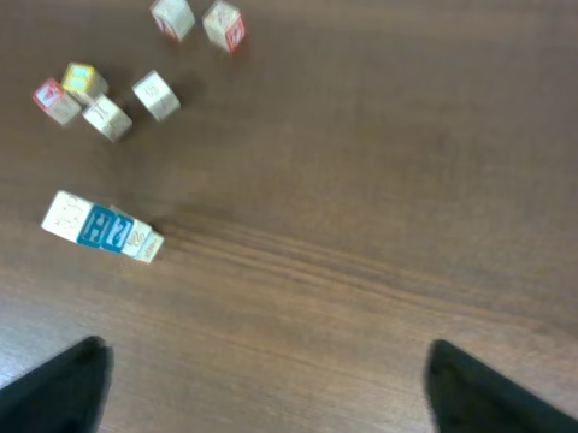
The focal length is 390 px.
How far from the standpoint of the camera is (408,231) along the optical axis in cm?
35.7

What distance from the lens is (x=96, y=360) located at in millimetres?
87

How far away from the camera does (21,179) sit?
408mm

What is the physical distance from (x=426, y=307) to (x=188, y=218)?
0.761ft

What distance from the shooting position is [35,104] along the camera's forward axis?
433mm

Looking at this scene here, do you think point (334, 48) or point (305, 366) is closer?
point (305, 366)

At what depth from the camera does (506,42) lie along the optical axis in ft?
1.30

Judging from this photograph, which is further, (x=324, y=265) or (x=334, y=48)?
(x=334, y=48)

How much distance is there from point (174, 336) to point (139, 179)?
162mm

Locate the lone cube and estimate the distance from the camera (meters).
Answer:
[102,226], 0.279 meters

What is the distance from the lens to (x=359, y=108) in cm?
39.3

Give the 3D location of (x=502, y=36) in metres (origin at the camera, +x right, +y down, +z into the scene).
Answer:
(0.212, -0.179, 0.399)

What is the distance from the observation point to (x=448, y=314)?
336mm

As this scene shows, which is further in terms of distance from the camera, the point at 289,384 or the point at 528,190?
the point at 528,190

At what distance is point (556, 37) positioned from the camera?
0.39 meters

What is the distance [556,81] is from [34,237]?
53.9cm

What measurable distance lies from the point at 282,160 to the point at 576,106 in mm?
275

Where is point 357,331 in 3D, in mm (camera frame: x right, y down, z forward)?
(58, 98, 339)
